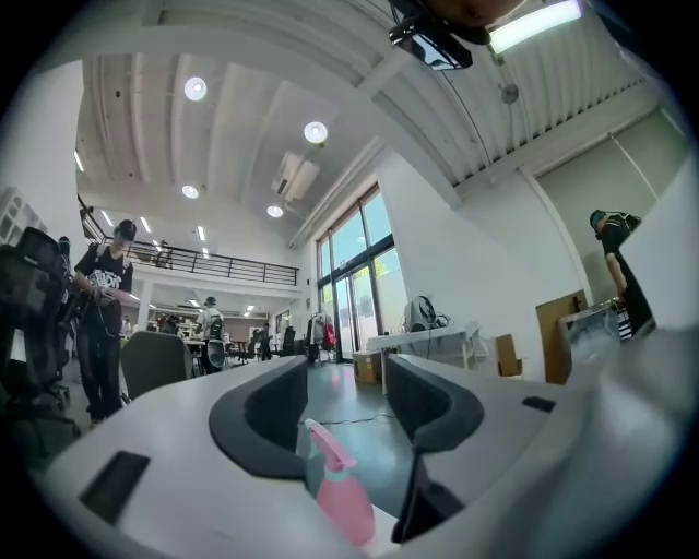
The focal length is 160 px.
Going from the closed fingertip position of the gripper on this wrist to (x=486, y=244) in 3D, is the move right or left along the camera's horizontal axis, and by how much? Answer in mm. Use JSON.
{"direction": "right", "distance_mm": 1828}

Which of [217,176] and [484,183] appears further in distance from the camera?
[217,176]

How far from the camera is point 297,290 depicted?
6.178m

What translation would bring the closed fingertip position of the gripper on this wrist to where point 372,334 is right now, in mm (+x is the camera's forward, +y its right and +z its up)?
(3499, 578, -1300)

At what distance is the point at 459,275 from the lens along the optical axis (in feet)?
6.714

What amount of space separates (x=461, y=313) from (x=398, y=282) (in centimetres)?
150.0

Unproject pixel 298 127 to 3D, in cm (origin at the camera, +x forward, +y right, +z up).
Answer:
(331.3, -126.6, 387.8)

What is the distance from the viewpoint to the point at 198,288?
4.009m

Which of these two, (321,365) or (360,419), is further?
(321,365)

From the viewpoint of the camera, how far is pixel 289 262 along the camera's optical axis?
643.7cm

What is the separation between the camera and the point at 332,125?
318.8cm

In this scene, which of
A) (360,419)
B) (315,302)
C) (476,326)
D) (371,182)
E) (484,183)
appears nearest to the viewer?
(360,419)

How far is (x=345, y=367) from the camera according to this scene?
361.6 cm

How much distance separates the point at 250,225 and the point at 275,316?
382.9 cm

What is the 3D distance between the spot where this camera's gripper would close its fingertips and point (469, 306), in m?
2.421

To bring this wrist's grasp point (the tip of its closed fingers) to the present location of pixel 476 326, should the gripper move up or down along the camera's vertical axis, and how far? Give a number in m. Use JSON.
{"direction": "down", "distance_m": 0.506}

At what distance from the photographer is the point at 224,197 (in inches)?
201.19

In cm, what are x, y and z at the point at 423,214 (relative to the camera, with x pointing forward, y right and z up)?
(261.6, 132.1, 106.8)

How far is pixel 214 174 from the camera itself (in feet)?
13.495

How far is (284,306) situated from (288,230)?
3.222m

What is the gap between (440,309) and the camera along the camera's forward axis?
2203 millimetres

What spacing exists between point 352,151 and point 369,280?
11.818ft

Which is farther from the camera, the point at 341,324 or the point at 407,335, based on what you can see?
the point at 341,324

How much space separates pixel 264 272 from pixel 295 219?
246.3cm

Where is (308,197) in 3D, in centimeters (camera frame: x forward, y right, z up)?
(535.6, -135.9, 276.2)

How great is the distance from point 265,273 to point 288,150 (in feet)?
13.721

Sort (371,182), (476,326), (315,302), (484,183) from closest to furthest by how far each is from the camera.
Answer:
(476,326) < (484,183) < (371,182) < (315,302)
